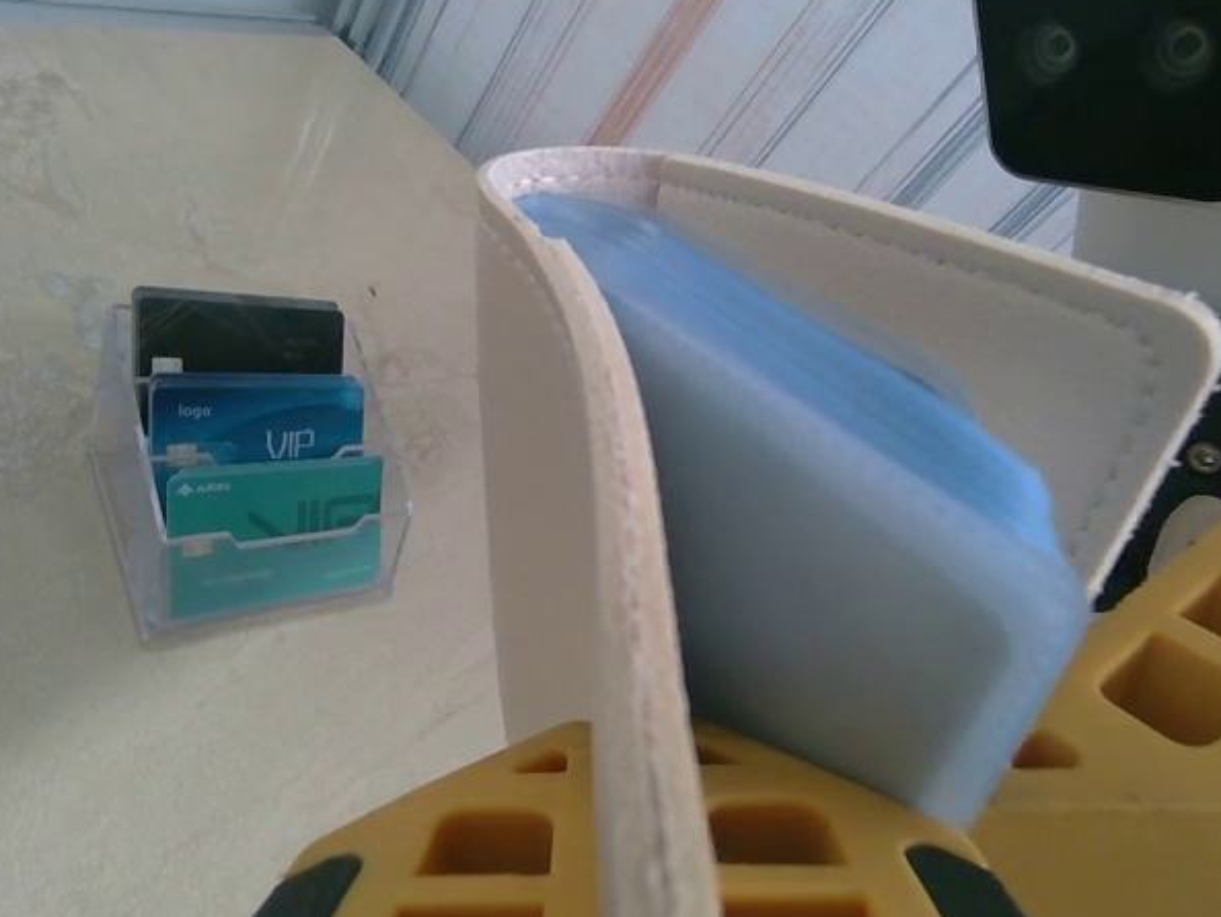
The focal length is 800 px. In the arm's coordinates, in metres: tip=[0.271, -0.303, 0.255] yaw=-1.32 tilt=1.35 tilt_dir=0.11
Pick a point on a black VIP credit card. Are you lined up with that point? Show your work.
Black VIP credit card: at (212, 332)
Going straight down, the gripper lands at: (625, 753)
Offset right in the picture ≈ -0.096 m
Offset up in the picture ≈ 0.232 m
Picture right, in the arm's axes = (cos(yaw), sin(yaw)) = (cos(-1.32), sin(-1.32)) = (0.248, -0.969)
Picture up, in the arm's axes = (-sin(yaw), cos(yaw)) = (0.969, 0.248)
Move = offset right × picture right + offset up × picture up = -0.096 × (0.248, -0.969) + 0.232 × (0.969, 0.248) = (0.201, 0.151) m
Goal = tip + move = (0.271, -0.303) + (0.201, 0.151) = (0.472, -0.152) m
Length of the move = √(0.201² + 0.151²) = 0.251 m
Lined up (within 0.02 m)? 0.251 ≥ 0.02, so no
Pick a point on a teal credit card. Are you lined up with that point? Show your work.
Teal credit card: at (260, 517)
Going straight down, the gripper lands at: (625, 753)
Offset right in the picture ≈ -0.048 m
Offset up in the picture ≈ 0.176 m
Picture right, in the arm's axes = (cos(yaw), sin(yaw)) = (cos(-1.32), sin(-1.32)) = (0.248, -0.969)
Picture up, in the arm's axes = (-sin(yaw), cos(yaw)) = (0.969, 0.248)
Move = offset right × picture right + offset up × picture up = -0.048 × (0.248, -0.969) + 0.176 × (0.969, 0.248) = (0.159, 0.090) m
Goal = tip + move = (0.271, -0.303) + (0.159, 0.090) = (0.430, -0.213) m
Length of the move = √(0.159² + 0.090²) = 0.183 m
Lined up (within 0.02 m)? 0.183 ≥ 0.02, so no
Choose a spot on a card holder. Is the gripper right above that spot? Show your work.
Card holder: at (313, 549)
Going straight down, the gripper lands at: (625, 753)
Offset right in the picture ≈ -0.023 m
Offset up in the picture ≈ 0.178 m
Picture right, in the arm's axes = (cos(yaw), sin(yaw)) = (cos(-1.32), sin(-1.32)) = (0.248, -0.969)
Picture up, in the arm's axes = (-sin(yaw), cos(yaw)) = (0.969, 0.248)
Move = offset right × picture right + offset up × picture up = -0.023 × (0.248, -0.969) + 0.178 × (0.969, 0.248) = (0.167, 0.066) m
Goal = tip + move = (0.271, -0.303) + (0.167, 0.066) = (0.438, -0.237) m
Length of the move = √(0.167² + 0.066²) = 0.180 m
Lined up (within 0.02 m)? 0.180 ≥ 0.02, so no
